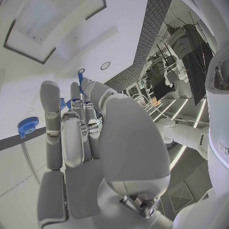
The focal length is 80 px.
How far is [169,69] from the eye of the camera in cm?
167.6

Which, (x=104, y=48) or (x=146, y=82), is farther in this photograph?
(x=146, y=82)

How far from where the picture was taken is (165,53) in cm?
184.1

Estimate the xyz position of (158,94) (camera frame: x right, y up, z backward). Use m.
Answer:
(1.404, 0.480, -2.261)

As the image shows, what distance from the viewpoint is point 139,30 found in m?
0.10

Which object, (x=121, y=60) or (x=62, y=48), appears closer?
(x=62, y=48)

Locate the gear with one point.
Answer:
(28, 125)

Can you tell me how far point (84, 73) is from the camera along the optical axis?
131 millimetres

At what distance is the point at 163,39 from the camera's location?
1348 mm

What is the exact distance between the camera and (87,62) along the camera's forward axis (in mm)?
108

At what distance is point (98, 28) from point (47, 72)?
76 millimetres

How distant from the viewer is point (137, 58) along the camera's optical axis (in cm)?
21.4

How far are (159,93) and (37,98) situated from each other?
2.71 m

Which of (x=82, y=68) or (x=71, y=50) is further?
(x=82, y=68)

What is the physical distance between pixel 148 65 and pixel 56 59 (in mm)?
2303

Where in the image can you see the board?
(2,88)

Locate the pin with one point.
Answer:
[81,77]

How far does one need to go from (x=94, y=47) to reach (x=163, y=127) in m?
0.44

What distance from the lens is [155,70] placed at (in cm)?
154.6

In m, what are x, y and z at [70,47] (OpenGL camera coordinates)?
(-0.047, 0.059, -0.066)
